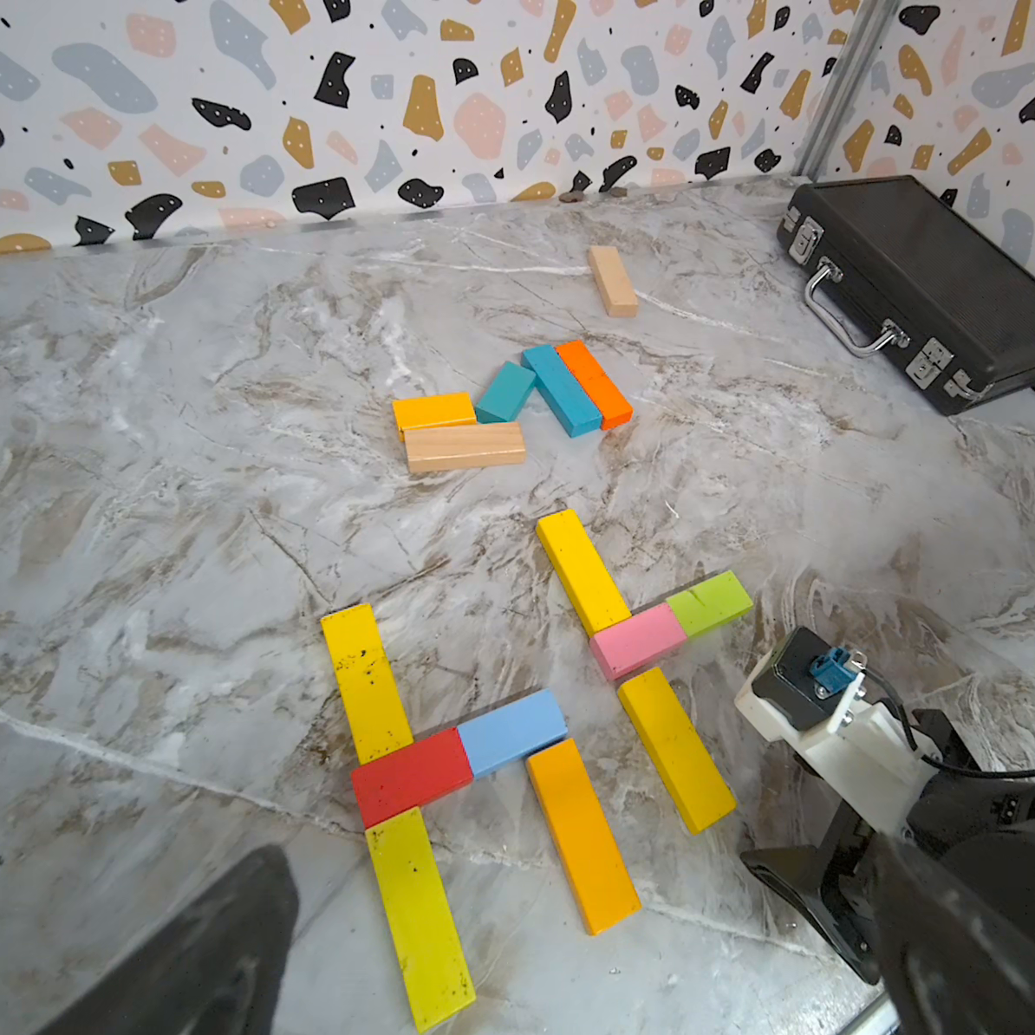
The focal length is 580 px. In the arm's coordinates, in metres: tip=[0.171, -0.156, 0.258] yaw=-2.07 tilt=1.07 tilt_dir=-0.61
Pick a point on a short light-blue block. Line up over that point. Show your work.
Short light-blue block: at (524, 724)
Where the gripper would land: (481, 933)
Error right in the picture: about 0.014 m
Error up in the picture: about 0.097 m
Picture right, in the arm's axes = (cos(yaw), sin(yaw)) = (cos(-2.07), sin(-2.07)) = (-0.479, -0.878)
Picture up, in the arm's axes = (-sin(yaw), cos(yaw)) = (0.878, -0.479)
Move = error right * picture right + error up * picture up = 0.014 * (-0.479, -0.878) + 0.097 * (0.878, -0.479) = (0.078, -0.059) m
Goal = tip + move = (0.171, -0.156) + (0.078, -0.059) = (0.249, -0.215) m
Distance to move = sqrt(0.078^2 + (-0.059)^2) = 0.098 m
Lined up before moving (within 0.02 m)? 0.098 >= 0.02, so no
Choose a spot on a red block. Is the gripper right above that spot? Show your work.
Red block: at (426, 771)
Where the gripper would land: (481, 933)
Error right in the picture: about -0.037 m
Error up in the picture: about 0.071 m
Picture right, in the arm's axes = (cos(yaw), sin(yaw)) = (cos(-2.07), sin(-2.07)) = (-0.479, -0.878)
Picture up, in the arm's axes = (-sin(yaw), cos(yaw)) = (0.878, -0.479)
Move = error right * picture right + error up * picture up = -0.037 * (-0.479, -0.878) + 0.071 * (0.878, -0.479) = (0.080, -0.002) m
Goal = tip + move = (0.171, -0.156) + (0.080, -0.002) = (0.251, -0.158) m
Distance to move = sqrt(0.080^2 + (-0.002)^2) = 0.080 m
Lined up (within 0.02 m)? 0.080 >= 0.02, so no
